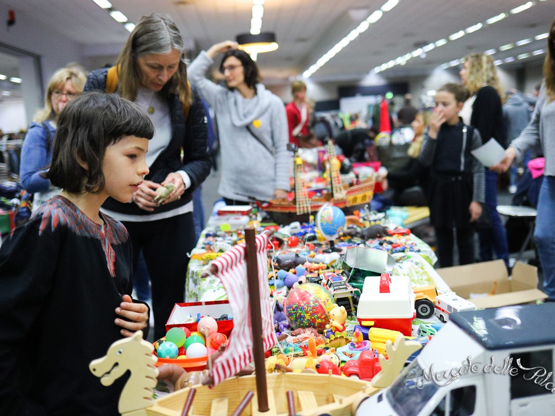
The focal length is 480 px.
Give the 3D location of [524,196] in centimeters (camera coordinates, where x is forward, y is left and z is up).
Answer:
(451, -233, 11)

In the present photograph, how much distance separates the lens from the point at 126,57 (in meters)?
1.86

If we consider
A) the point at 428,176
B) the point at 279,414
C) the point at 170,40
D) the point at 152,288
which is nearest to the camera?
the point at 279,414

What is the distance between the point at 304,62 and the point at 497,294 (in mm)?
15472

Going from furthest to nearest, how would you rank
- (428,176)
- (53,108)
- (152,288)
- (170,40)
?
(428,176) > (53,108) > (152,288) > (170,40)

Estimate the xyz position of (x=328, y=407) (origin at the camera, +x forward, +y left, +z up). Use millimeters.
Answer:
(978, -105, -405)

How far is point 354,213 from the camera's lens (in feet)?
10.2

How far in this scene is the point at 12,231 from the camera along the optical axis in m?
1.04

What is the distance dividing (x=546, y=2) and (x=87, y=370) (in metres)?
6.02

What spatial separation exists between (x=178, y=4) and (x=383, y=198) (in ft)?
17.0

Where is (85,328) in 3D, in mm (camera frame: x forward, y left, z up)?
(1087, 430, -271)

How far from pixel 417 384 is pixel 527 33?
34.9 ft

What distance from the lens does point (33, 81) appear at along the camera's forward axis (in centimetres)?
909

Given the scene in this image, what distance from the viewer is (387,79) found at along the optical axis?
73.4ft

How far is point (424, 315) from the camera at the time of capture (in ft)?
5.18

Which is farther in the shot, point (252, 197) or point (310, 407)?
point (252, 197)

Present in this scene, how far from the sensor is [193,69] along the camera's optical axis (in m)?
3.32

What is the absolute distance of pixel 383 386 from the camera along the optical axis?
103 centimetres

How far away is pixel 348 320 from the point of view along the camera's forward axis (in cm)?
160

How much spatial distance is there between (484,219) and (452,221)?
0.21 metres

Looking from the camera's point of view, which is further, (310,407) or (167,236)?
(167,236)

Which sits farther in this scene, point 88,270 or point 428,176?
point 428,176

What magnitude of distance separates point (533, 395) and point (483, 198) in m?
2.72
